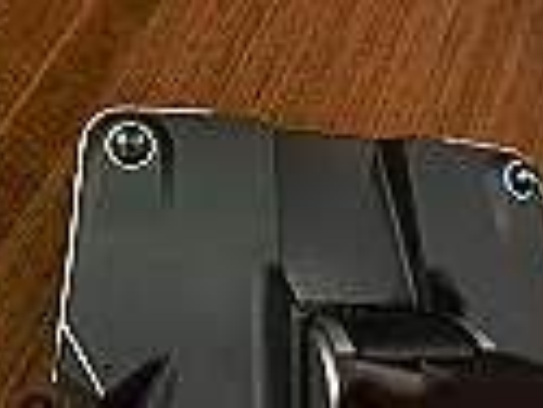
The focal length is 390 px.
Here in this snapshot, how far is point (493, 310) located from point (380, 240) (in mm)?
168

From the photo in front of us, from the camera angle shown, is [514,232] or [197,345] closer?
[197,345]

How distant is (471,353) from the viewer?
35.0cm

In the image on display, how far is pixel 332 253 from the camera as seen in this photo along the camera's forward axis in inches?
19.95

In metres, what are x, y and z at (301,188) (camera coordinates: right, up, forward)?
(0.038, 0.020, 0.512)

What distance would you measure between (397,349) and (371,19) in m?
0.83

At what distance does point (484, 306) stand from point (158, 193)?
43.3 centimetres

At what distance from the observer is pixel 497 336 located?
0.53m

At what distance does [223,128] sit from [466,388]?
0.35 meters

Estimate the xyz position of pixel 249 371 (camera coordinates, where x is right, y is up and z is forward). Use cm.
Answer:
(-2.3, -17.4, 41.0)

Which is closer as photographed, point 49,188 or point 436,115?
point 49,188

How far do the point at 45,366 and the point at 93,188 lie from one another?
0.37 m

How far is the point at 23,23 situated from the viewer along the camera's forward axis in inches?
26.85

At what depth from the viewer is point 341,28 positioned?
0.91 m

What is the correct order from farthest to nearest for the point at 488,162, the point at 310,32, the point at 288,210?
the point at 310,32 → the point at 488,162 → the point at 288,210

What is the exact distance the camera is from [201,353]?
1.314ft

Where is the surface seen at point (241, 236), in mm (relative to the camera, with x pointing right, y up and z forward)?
(-35, -37, 443)

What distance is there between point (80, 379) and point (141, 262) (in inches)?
4.91

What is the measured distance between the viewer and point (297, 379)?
15.17 inches

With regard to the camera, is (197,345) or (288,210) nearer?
(197,345)

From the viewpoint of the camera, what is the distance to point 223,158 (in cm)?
46.2

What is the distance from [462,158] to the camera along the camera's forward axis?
576 mm

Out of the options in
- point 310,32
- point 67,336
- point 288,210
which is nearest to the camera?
point 67,336
